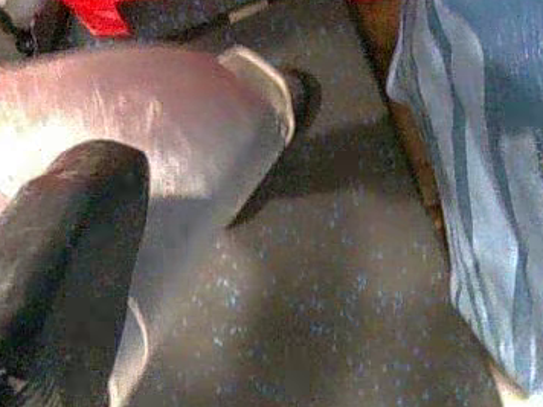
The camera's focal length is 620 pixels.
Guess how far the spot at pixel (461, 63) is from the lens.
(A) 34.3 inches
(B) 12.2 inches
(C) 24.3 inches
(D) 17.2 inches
B

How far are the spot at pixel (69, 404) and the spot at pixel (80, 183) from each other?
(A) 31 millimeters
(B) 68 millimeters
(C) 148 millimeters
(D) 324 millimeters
A

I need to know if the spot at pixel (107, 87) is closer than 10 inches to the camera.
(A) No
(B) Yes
B

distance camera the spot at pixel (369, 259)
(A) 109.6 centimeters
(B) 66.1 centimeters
B

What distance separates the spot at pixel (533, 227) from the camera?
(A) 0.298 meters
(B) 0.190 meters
A

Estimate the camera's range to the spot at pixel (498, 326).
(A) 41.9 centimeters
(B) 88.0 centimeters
A

